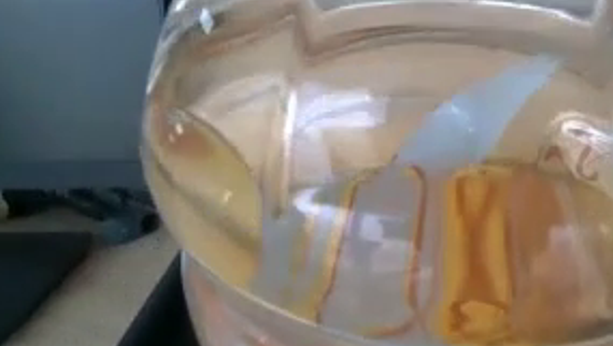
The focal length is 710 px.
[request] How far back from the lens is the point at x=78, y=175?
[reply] 0.390 meters
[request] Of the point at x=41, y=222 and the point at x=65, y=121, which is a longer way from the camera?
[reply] The point at x=41, y=222
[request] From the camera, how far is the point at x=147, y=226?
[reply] 0.555 meters
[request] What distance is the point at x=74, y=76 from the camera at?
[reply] 0.384 meters
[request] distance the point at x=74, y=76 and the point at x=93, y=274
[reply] 0.175 meters
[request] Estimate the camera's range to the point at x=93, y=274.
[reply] 0.509 meters
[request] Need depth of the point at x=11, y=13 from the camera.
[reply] 0.391 meters
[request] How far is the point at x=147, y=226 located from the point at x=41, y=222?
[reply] 0.083 meters
